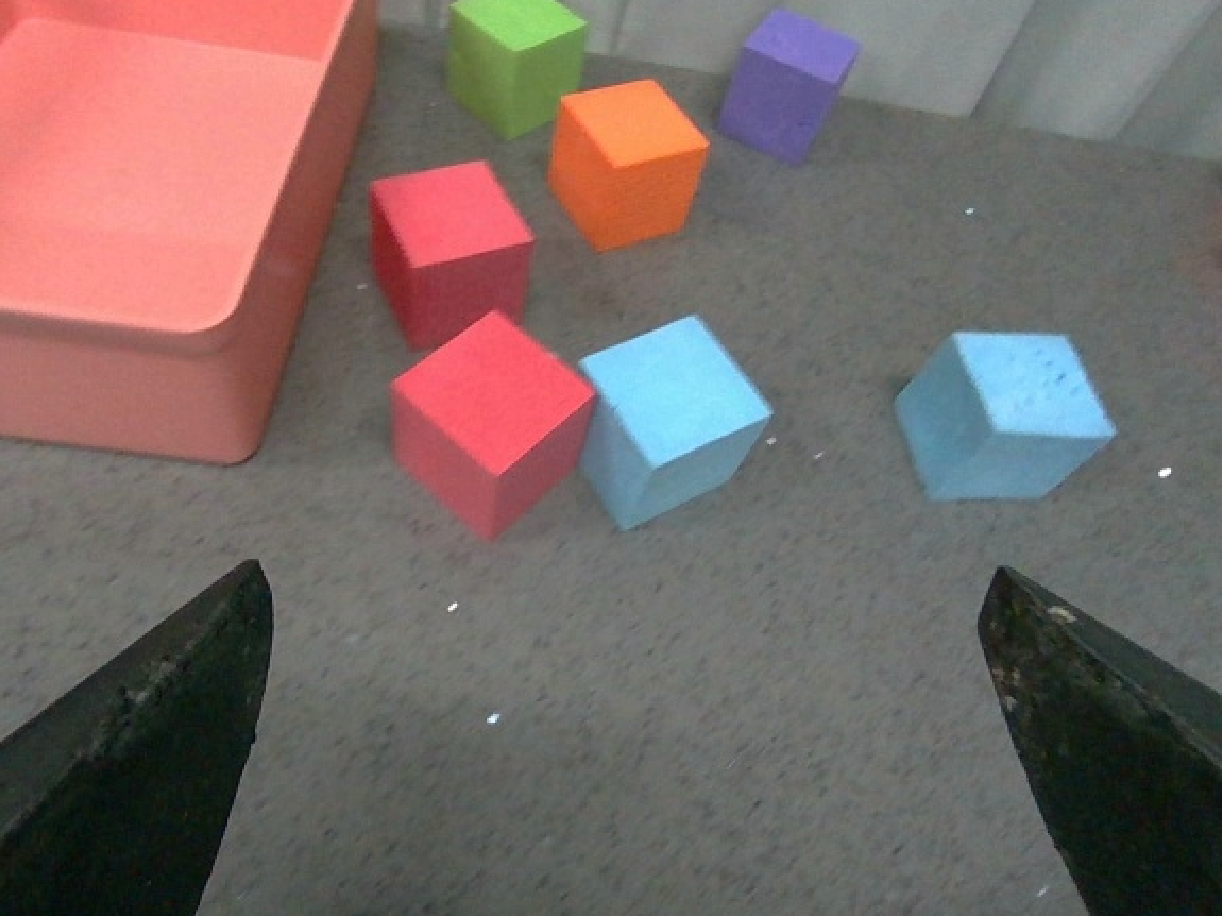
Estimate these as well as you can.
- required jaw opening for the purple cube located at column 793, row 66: 6.5 cm.
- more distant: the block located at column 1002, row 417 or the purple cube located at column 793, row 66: The purple cube.
